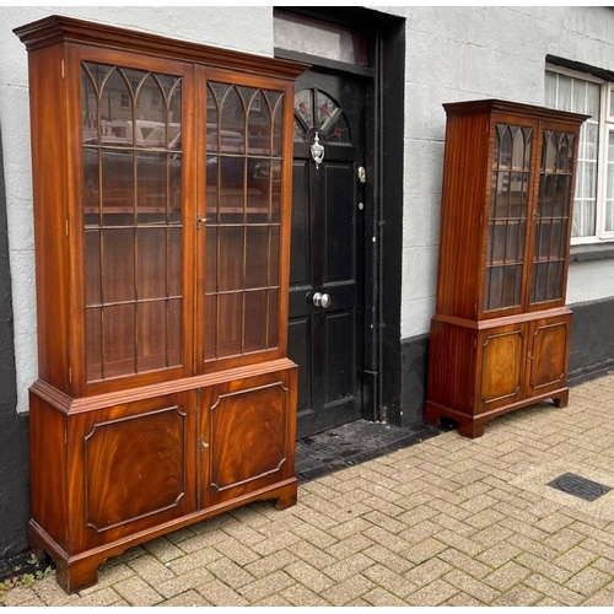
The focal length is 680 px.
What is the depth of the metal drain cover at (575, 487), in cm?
386.1
